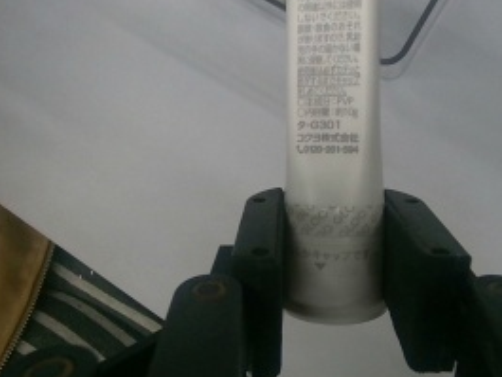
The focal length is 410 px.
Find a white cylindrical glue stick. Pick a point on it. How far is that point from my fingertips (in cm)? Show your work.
Where the fingertips would meet: at (318, 228), depth ≈ 11.2 cm
White cylindrical glue stick: at (334, 182), depth ≈ 8.6 cm
Ahead = object depth − fingertip depth = 8.6 − 11.2 = -2.6 cm
Right of the fingertips ≈ 0.1 cm
Down from the fingertips ≈ -1.1 cm
Distance = √(ahead² + right² + down²) = √((-2.6)² + 0.1² + (-1.1)²) = 2.8 cm
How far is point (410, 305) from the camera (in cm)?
7.6
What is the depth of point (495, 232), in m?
0.216
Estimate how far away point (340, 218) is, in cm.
8.8
